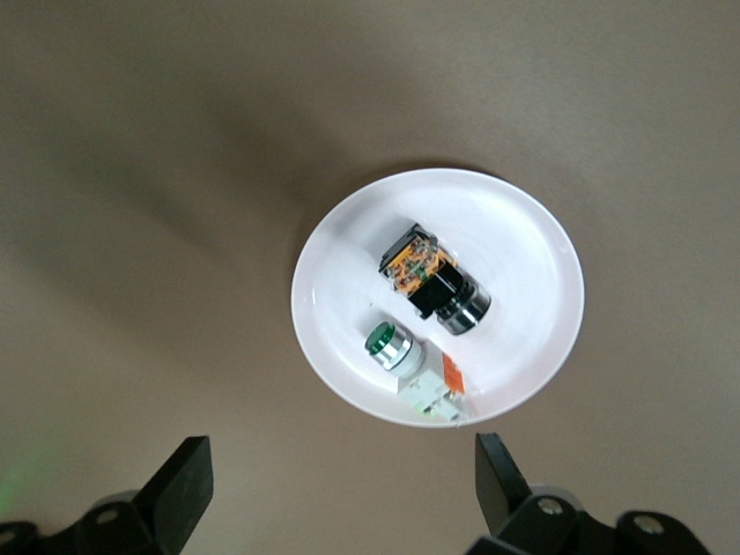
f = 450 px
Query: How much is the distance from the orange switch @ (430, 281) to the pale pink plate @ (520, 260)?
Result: 0.063 metres
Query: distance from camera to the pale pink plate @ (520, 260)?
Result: 0.278 metres
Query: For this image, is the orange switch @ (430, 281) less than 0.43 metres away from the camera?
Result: yes
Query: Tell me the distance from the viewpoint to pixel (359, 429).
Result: 0.352 metres
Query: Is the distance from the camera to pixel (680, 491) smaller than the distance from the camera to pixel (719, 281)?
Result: no
